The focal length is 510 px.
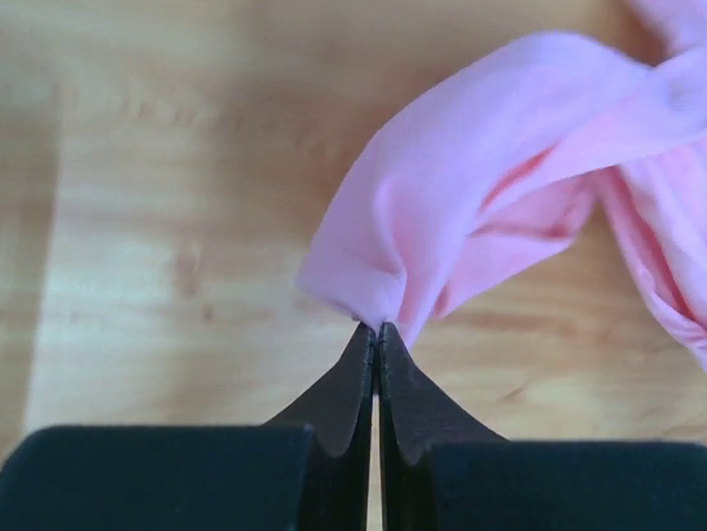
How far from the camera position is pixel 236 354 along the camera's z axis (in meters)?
0.341

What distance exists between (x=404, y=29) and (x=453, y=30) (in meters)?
0.039

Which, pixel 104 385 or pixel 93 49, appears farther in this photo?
pixel 104 385

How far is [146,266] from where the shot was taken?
315 mm

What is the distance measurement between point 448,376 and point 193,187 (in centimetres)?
23.6

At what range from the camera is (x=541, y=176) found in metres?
0.300

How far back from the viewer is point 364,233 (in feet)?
0.637

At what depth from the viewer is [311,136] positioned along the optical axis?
13.25 inches

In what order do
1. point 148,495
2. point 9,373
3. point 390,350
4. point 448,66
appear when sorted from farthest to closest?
point 448,66 > point 9,373 > point 390,350 > point 148,495

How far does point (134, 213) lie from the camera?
0.308 meters

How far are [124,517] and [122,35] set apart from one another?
32.2cm

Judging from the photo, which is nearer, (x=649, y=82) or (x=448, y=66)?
(x=649, y=82)

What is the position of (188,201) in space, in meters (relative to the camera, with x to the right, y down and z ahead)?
(-0.101, -0.040, 0.317)

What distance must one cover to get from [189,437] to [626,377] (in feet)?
1.711

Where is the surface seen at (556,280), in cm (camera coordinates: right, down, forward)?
(17.3, 1.3, 42.3)

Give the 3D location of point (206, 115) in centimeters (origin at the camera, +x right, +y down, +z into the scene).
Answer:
(-9.0, -9.1, 31.4)

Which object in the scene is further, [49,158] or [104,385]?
[104,385]

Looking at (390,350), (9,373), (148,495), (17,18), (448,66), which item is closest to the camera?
(148,495)

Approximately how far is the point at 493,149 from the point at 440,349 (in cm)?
19.4

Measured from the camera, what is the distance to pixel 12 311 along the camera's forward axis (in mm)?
294

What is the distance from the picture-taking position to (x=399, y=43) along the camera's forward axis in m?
0.347

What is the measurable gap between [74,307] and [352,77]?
0.741 feet

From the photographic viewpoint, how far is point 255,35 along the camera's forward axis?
12.44 inches
